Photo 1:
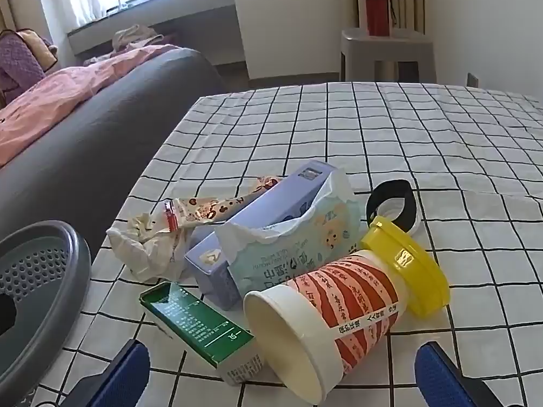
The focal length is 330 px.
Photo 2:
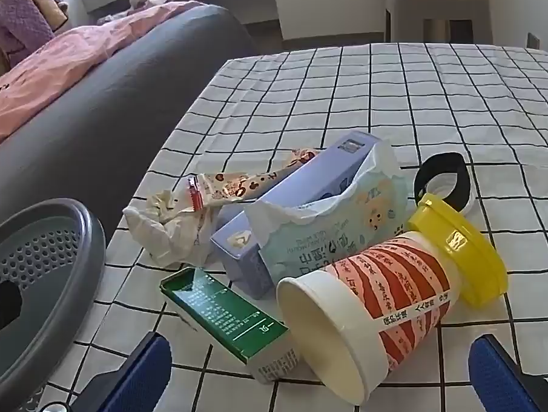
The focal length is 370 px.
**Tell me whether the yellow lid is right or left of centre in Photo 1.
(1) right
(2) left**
1

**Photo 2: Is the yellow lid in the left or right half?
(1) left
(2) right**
2

